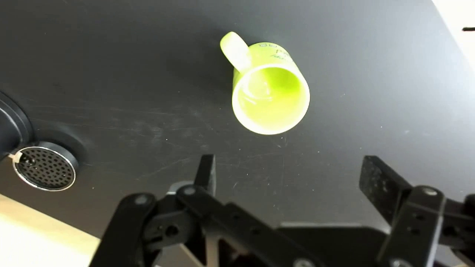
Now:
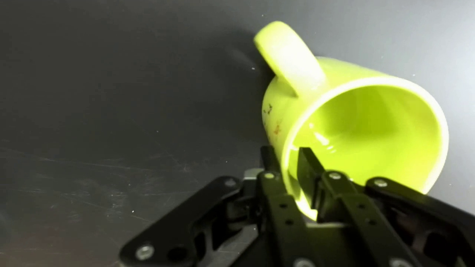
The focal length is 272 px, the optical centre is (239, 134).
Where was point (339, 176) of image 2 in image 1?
on the gripper
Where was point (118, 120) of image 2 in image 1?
[156, 86]
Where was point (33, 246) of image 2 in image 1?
[109, 161]
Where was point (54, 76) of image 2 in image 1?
[120, 62]
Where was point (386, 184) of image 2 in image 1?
on the gripper
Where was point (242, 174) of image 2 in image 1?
[230, 115]
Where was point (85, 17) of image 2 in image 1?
[136, 29]
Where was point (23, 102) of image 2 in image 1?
[103, 77]
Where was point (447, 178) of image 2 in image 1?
[354, 115]
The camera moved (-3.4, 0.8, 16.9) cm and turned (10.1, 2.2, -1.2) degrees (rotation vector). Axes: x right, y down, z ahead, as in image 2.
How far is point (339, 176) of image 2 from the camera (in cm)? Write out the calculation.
In image 1: it moves with the camera, so can't triangulate
Depth ≈ 12.7 cm
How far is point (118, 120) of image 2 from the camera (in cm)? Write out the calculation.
In image 1: (156, 86)
Lens distortion: small
Corrected for the turn = (156, 86) rotated by (-10.1, -2.2, 1.2) degrees = (146, 132)
Disparity in x = 146 − 118 = 28 px
Pixels from centre = 146 − 239 = -93 px
Depth = (focal length × move right − pixels from centre × move ahead) ÷ disparity = (272 × (-3.4) − (-93) × 16.9) ÷ 28 = (-924.8 − (-1571.7)) ÷ 28 = 646.9 ÷ 28 = 23.1 cm
